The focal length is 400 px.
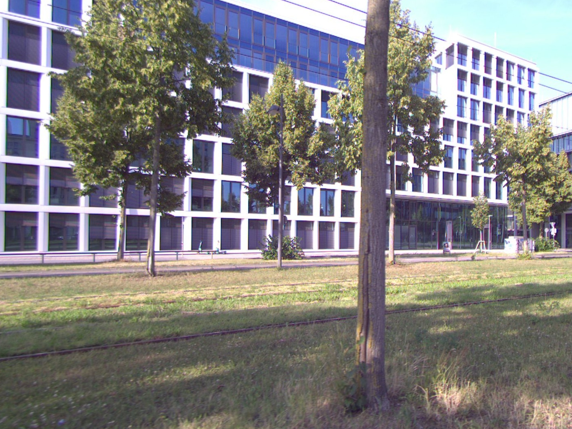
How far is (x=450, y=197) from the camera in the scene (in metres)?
52.6

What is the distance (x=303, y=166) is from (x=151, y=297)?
18048mm

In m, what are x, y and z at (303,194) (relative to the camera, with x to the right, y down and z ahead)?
(1.94, -2.02, 42.69)

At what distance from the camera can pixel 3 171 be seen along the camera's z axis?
102 ft

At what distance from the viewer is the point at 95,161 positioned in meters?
21.0

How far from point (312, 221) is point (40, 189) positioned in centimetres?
2409

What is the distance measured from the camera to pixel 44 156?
32.1 metres

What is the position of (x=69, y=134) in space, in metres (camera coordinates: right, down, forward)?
(-10.99, -3.89, 21.46)

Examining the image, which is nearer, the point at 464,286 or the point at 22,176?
the point at 464,286

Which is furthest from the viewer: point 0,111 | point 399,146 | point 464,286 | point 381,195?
point 0,111

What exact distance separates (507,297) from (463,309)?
2060mm

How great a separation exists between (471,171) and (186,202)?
128 feet

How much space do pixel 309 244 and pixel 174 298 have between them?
34.5m

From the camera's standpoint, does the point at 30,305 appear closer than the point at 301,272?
Yes

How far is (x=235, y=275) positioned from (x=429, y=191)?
141 feet

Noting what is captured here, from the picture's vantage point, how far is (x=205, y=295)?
887 centimetres

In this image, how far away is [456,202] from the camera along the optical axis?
55.6 meters

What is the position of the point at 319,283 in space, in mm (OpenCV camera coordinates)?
(901, 1792, 10751)

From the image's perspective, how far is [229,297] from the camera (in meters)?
8.47

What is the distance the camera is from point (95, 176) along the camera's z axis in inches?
935

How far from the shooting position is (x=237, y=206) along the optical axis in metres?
39.1

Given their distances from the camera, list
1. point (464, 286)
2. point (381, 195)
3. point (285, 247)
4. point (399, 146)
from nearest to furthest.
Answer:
point (381, 195) < point (464, 286) < point (399, 146) < point (285, 247)

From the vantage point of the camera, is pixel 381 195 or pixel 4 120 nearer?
pixel 381 195
